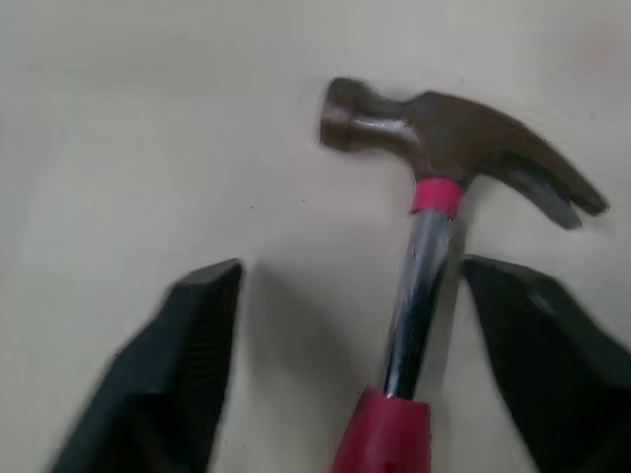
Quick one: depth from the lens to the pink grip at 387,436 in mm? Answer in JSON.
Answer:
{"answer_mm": 79}
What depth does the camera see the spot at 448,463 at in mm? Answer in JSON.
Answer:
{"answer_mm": 82}
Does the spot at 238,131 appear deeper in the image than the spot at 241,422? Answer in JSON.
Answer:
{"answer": true}
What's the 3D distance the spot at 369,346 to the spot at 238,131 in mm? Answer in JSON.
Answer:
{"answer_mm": 67}
